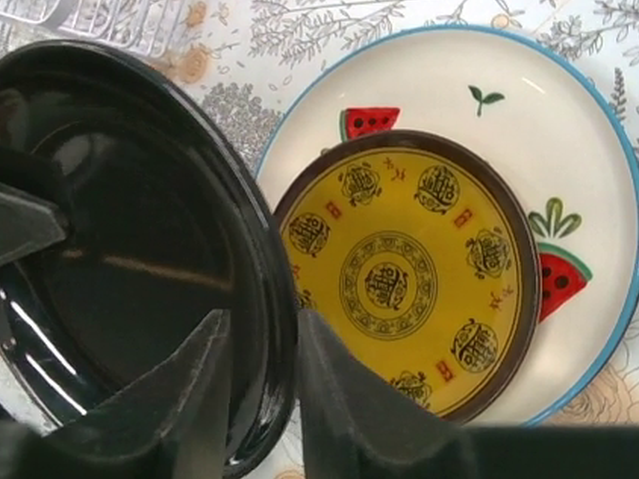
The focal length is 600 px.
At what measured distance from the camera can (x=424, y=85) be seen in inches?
12.14

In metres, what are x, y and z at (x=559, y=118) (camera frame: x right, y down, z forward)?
(0.104, -0.052, 0.268)

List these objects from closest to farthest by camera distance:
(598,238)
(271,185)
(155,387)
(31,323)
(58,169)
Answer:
(155,387) → (58,169) → (31,323) → (598,238) → (271,185)

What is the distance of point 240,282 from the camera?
6.59 inches

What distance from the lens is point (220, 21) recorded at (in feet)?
1.40

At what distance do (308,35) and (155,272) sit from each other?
0.24 m

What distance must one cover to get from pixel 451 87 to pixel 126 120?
0.595 feet

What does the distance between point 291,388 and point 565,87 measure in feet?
0.60

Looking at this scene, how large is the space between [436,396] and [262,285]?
15.8 cm

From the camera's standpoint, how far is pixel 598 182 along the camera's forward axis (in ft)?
0.84

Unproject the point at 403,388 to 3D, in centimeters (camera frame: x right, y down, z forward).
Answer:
(4.1, 7.3, 29.5)

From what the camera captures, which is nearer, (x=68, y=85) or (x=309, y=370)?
(x=309, y=370)

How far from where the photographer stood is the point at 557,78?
0.868 ft

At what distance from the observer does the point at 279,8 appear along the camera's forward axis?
0.40m

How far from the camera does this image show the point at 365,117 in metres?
0.33

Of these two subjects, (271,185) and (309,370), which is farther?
(271,185)

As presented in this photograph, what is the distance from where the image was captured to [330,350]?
4.37 inches

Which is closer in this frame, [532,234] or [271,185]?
[532,234]

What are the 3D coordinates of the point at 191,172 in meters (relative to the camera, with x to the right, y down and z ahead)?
(-0.036, -0.019, 0.164)

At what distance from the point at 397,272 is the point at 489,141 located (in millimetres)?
77

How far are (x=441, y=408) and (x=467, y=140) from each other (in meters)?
0.13

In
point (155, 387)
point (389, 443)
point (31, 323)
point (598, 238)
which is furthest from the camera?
point (598, 238)

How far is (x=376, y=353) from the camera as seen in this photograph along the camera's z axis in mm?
305
